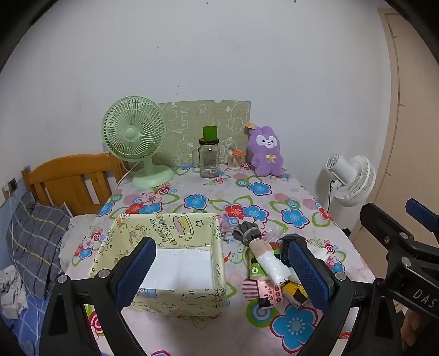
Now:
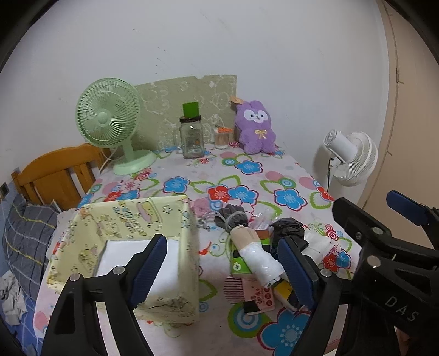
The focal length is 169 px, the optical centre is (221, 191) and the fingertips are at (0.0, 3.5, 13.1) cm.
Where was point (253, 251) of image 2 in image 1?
[267, 258]
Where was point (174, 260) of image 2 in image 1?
[206, 264]
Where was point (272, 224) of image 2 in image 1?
[281, 238]
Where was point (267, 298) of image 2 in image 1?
[277, 295]
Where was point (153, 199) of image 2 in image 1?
[188, 214]
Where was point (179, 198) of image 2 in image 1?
[210, 215]
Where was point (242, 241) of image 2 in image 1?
[259, 250]
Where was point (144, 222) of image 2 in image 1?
[177, 233]
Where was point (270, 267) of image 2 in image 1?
[281, 270]
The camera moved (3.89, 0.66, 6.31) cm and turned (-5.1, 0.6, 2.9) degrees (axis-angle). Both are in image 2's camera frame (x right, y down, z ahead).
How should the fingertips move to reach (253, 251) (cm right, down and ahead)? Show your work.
In image 1: (267, 258)
Lens distortion: too large to triangulate
Estimated depth: about 20.5 cm
Right of the camera: about 4.1 cm
Down from the camera: about 7.8 cm
From the fingertips = (right, down, depth) - fingertips = (4.1, 7.8, 20.5) - (0.0, 3.5, 13.1) = (4.1, 4.3, 7.4) cm
Between the fingers? no
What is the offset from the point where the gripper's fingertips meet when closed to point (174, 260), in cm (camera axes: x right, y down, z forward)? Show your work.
In image 1: (206, 264)
Lens distortion: too large to triangulate
Estimated depth: about 24.6 cm
Right of the camera: about -7.4 cm
Down from the camera: about 11.0 cm
From the fingertips = (right, down, depth) - fingertips = (-7.4, 11.0, 24.6) - (0.0, 3.5, 13.1) = (-7.4, 7.5, 11.5) cm
Between the fingers? no
